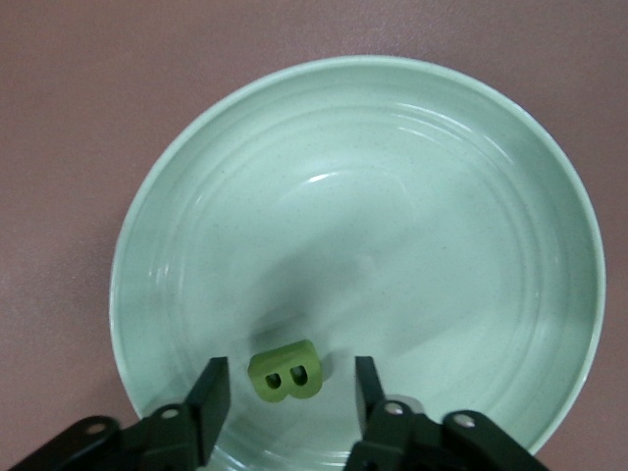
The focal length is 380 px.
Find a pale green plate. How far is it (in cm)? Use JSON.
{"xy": [374, 206], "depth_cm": 16.7}
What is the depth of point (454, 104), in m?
0.147
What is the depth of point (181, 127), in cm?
15.9
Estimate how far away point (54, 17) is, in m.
0.150
